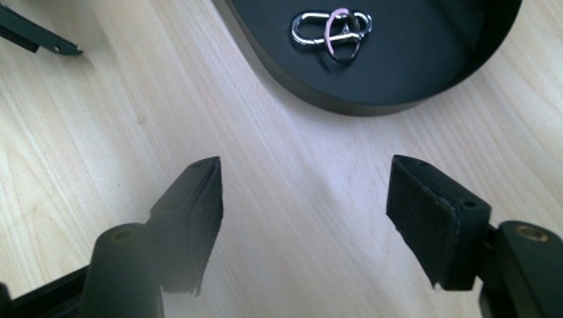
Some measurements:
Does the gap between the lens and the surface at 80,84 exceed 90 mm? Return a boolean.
True
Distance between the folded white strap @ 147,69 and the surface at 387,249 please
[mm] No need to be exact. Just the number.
Not in this picture.
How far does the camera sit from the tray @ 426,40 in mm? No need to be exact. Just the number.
178
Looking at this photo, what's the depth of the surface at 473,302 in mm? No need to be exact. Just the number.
167
